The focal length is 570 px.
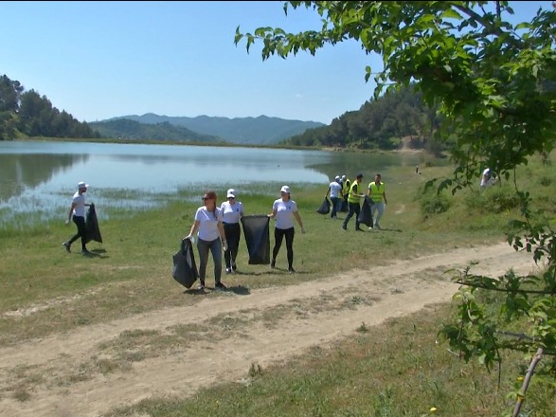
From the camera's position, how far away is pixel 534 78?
7.65 feet

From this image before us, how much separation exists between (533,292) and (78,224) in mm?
13621

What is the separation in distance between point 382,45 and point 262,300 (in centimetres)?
729

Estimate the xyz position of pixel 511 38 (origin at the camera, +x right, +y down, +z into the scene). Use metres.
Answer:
(1.11, -0.81, 2.72)

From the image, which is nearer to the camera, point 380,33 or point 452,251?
point 380,33

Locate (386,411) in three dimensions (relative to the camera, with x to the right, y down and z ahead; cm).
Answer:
(93, 173, 486)

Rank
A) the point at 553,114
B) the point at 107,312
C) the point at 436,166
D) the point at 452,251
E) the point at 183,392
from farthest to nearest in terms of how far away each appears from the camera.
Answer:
1. the point at 436,166
2. the point at 452,251
3. the point at 107,312
4. the point at 183,392
5. the point at 553,114

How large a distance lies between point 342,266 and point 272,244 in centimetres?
491

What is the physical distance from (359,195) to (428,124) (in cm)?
1629

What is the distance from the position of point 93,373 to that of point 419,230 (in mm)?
14964

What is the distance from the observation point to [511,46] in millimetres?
2767

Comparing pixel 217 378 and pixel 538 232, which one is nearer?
pixel 538 232

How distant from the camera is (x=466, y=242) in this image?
15.2 metres

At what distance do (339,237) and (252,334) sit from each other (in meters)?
8.99

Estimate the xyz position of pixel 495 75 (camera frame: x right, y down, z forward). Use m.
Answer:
(1.01, -0.62, 2.66)

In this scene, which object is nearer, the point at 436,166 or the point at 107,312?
the point at 107,312

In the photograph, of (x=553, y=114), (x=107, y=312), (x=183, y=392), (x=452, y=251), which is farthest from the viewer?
(x=452, y=251)

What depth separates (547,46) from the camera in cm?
264

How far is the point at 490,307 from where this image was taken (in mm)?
7687

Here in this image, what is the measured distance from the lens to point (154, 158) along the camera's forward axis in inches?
3089

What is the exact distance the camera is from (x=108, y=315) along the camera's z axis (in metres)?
8.67

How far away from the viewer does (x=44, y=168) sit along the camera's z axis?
155 feet

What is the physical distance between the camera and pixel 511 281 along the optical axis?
2778mm
